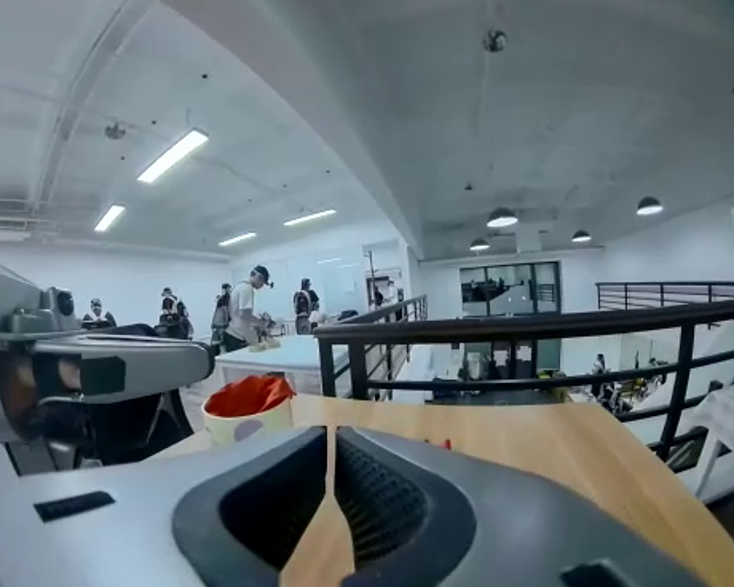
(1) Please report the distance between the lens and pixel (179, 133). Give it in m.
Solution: Around 2.41m.
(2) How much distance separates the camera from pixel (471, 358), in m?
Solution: Roughly 6.74m from the viewpoint.
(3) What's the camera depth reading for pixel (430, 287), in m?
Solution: Looks like 6.81m.
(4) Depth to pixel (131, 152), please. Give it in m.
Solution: About 2.26m.
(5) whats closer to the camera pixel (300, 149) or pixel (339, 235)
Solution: It's pixel (300, 149).
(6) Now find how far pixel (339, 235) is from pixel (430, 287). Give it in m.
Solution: It's about 2.97m.
